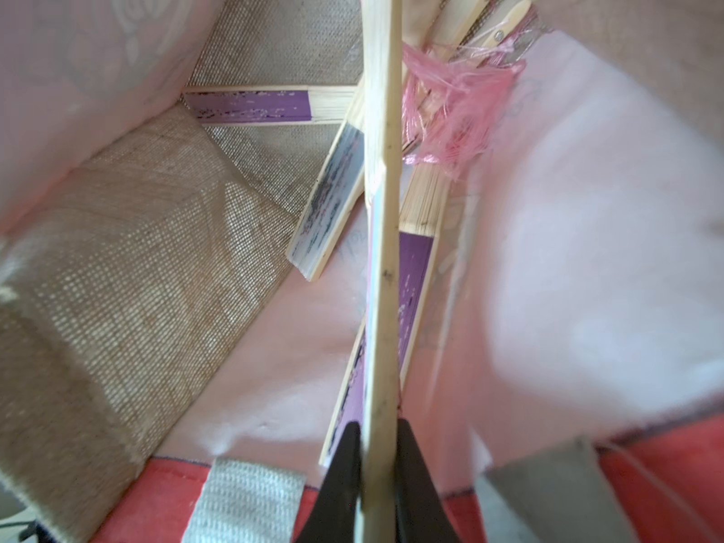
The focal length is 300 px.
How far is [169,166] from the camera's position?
0.201m

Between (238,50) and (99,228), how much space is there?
5.21 inches

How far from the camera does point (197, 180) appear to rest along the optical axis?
20.8cm

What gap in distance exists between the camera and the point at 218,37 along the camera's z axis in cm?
19.5

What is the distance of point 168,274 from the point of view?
17.6 centimetres

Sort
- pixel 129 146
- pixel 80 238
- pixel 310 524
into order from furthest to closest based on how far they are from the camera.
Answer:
pixel 129 146, pixel 80 238, pixel 310 524

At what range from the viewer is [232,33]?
0.633 feet

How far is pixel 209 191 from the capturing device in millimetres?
210

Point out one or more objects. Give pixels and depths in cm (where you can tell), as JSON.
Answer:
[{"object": "purple fan", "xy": [414, 273]}, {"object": "pink tassel", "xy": [453, 118]}, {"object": "tote bag", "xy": [120, 245], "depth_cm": 15.8}, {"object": "pale printed fan", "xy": [331, 202], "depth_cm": 22.6}, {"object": "closed fan", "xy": [382, 235], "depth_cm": 9.6}, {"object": "white handle strap", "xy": [246, 502]}]

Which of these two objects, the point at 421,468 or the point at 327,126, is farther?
the point at 327,126

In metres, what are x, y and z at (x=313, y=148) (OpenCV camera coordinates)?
(-0.037, -0.091, 0.240)

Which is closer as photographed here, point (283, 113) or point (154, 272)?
point (154, 272)

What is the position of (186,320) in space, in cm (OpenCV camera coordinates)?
(-10.3, 2.7, 18.2)

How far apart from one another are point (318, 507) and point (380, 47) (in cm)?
13.2

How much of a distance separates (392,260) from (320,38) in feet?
0.568

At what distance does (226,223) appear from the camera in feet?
0.709

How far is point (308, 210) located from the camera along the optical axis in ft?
0.795

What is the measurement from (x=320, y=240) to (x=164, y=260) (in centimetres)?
10.0
